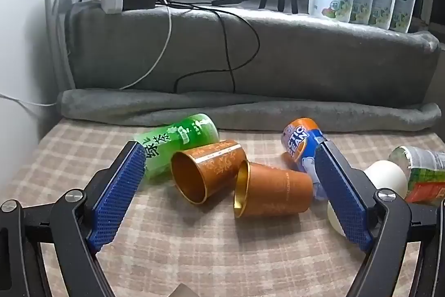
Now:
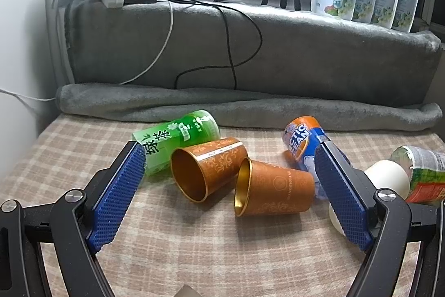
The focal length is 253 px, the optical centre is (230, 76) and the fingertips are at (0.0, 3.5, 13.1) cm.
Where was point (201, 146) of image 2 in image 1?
[200, 148]
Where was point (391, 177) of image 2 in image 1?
[390, 177]
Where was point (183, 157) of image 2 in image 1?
[182, 160]
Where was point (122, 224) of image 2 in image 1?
[122, 225]
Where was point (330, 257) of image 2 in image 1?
[329, 257]
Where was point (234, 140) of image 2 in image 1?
[232, 142]
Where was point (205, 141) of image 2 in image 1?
[204, 143]
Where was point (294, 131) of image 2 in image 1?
[292, 133]
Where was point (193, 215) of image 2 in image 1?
[193, 217]
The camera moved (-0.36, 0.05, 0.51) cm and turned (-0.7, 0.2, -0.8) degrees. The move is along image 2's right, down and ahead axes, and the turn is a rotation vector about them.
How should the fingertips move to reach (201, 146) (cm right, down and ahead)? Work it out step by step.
Same point in image 1: (200, 148)
Lens distortion: small
Without the rotation = (200, 148) rotated by (0.7, -0.2, 0.8) degrees = (198, 144)
Parallax in x = 198 − 201 = -3 px, too small to triangulate
Depth ≈ 29.6 cm
Right of the camera ≈ -3.5 cm
Down from the camera ≈ 8.4 cm
From the fingertips = (right, down, depth) − fingertips = (-3.5, 8.4, 29.6) − (0.0, 3.5, 13.1) = (-3.5, 4.9, 16.5) cm
Between the fingers? no
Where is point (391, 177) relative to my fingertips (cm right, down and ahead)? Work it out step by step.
Same point in image 1: (390, 177)
Lens distortion: too large to triangulate
Depth ≈ 24.1 cm
Right of the camera ≈ 19.4 cm
Down from the camera ≈ 12.1 cm
From the fingertips = (right, down, depth) − fingertips = (19.4, 12.1, 24.1) − (0.0, 3.5, 13.1) = (19.4, 8.6, 11.0) cm
Between the fingers? no
